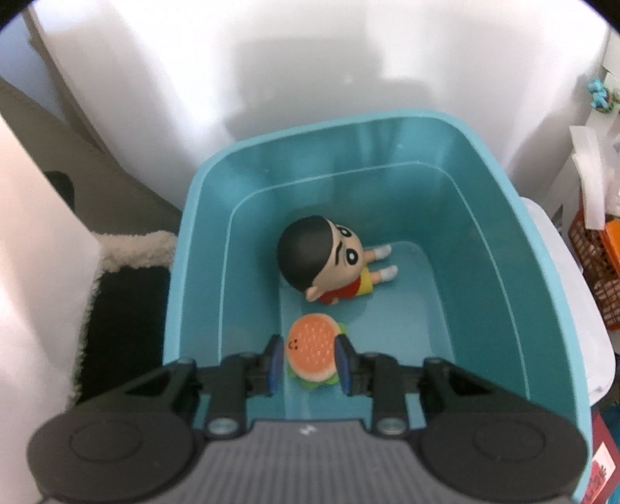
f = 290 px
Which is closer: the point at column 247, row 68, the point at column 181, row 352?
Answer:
point at column 181, row 352
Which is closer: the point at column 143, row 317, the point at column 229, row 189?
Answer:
point at column 143, row 317
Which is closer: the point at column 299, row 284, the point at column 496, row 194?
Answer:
point at column 496, row 194
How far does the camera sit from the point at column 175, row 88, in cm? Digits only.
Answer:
20.5
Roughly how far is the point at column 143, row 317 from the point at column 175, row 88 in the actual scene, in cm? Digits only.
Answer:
20.3
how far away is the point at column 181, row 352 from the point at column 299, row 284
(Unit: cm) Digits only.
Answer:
12.6
